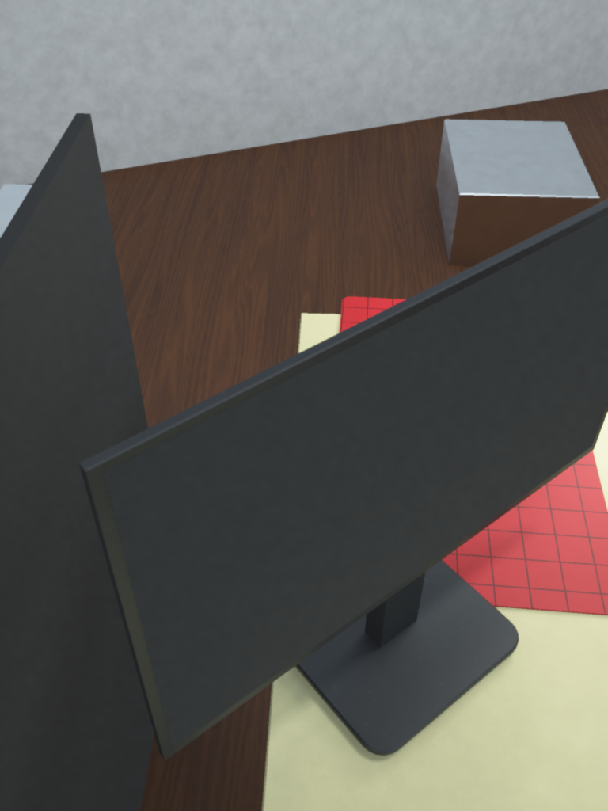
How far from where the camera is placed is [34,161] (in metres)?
3.413

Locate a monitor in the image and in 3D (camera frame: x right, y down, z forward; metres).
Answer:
[356,497], at (0.041, 0.072, 0.619)

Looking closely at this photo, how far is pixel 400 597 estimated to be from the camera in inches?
32.19

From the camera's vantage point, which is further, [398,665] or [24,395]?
[24,395]

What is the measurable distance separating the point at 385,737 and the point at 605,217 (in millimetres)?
527

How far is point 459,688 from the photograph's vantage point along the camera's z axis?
826 millimetres

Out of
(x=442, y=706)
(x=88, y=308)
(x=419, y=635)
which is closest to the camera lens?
(x=442, y=706)

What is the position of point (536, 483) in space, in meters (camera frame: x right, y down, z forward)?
(0.250, 0.084, 0.858)

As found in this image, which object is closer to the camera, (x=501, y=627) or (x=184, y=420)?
(x=184, y=420)

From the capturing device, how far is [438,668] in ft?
2.767

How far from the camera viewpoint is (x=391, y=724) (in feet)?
2.620

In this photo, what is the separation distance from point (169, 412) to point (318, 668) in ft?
5.418

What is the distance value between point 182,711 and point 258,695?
3.919ft

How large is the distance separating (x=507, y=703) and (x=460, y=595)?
0.128 meters

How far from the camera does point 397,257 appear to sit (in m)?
3.046

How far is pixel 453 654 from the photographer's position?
85.5 cm

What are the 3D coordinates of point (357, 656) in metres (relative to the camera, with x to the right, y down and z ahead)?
(0.057, 0.268, 0.853)

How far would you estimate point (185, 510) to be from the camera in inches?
19.22
